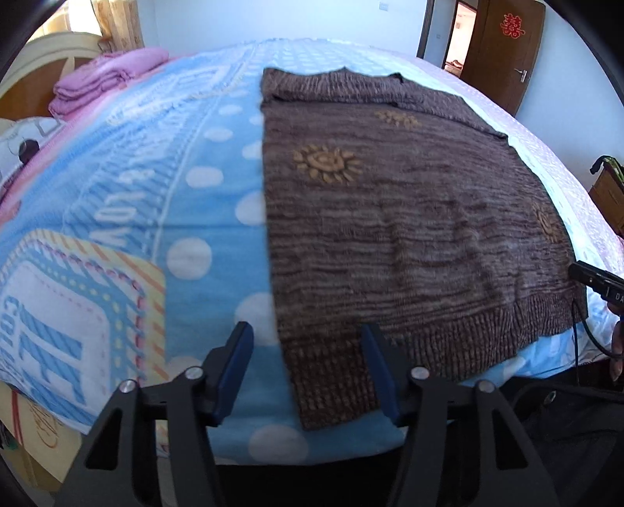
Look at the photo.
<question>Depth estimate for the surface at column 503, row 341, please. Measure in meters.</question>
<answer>About 0.112 m</answer>
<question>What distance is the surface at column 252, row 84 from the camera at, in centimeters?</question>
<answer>About 30.3 cm</answer>
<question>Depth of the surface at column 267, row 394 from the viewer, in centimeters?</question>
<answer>About 10.4 cm</answer>
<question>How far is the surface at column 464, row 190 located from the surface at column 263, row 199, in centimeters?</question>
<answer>About 18.2 cm</answer>
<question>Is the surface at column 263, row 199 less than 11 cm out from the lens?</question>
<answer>No</answer>
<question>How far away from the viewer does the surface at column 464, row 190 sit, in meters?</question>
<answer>About 0.181 m</answer>
